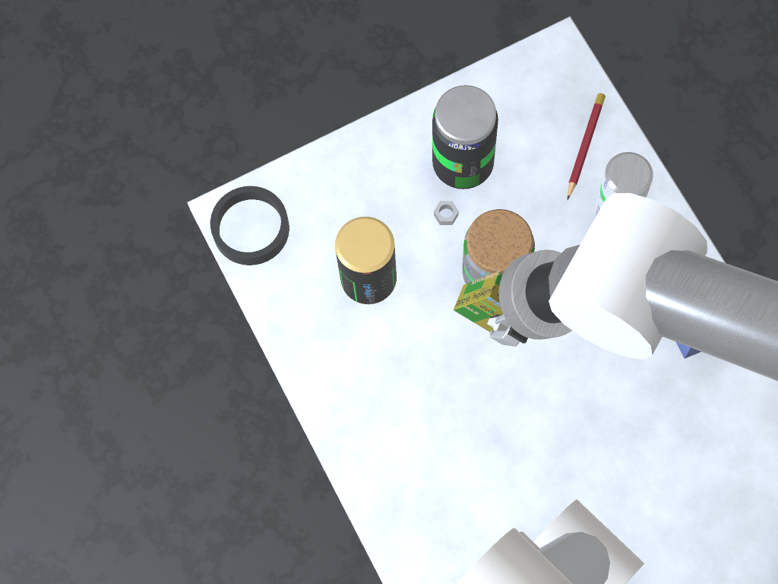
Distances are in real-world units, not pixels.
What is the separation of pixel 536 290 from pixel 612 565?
0.995 ft

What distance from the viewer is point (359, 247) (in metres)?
1.692

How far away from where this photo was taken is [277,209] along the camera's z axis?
182.4cm

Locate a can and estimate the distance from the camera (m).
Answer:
(366, 260), 1.687 m

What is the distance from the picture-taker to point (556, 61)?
1892 mm

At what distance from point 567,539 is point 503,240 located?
39.8 cm

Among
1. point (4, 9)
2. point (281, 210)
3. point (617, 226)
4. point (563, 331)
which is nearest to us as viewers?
point (617, 226)

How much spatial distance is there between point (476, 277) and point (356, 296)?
0.144 metres

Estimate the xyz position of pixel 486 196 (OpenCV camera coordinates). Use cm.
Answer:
(11.7, -11.4, 183.8)

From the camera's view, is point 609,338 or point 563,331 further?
point 563,331

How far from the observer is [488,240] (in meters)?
1.704

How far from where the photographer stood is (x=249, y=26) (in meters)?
2.937

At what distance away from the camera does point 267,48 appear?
115.02 inches

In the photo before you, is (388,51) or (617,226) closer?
(617,226)

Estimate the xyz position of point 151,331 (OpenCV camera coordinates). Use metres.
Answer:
(-0.426, 0.070, 2.750)

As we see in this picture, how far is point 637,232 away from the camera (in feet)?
4.138

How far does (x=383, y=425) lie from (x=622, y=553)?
35.5 cm

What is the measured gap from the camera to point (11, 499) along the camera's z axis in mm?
2660
